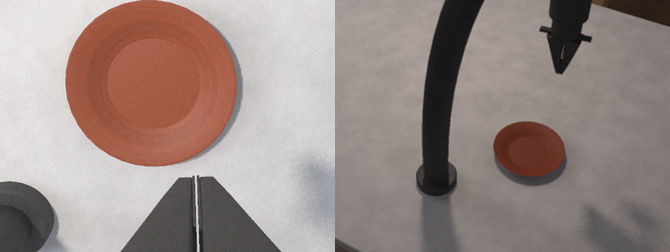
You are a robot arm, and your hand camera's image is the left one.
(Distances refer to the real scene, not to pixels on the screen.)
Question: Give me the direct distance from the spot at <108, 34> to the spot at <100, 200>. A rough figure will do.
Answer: ~19 centimeters.

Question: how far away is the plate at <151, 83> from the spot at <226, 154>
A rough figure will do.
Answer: ~12 centimeters.

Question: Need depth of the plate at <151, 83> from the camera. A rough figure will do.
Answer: ~37 centimeters.

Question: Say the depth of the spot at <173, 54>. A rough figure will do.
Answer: ~36 centimeters.

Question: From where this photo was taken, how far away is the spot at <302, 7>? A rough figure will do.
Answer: ~35 centimeters.

